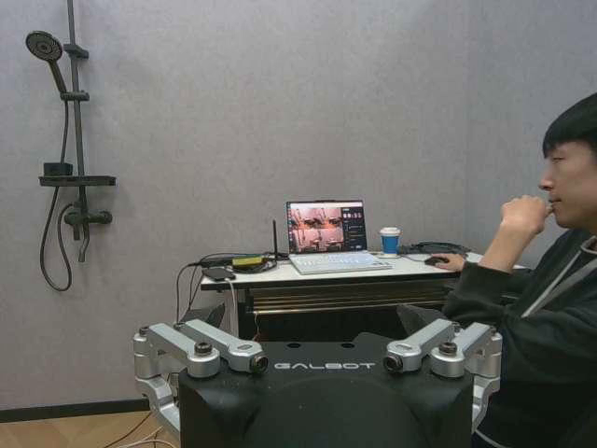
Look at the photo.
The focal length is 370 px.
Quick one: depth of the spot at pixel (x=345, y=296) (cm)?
135.1 centimetres
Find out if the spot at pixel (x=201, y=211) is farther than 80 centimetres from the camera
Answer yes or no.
yes
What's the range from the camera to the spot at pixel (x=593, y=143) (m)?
0.606 metres
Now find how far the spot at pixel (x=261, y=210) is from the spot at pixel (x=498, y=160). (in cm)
106.7 centimetres
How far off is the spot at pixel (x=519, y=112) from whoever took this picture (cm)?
143.1 centimetres
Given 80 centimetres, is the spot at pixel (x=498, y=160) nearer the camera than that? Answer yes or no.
no
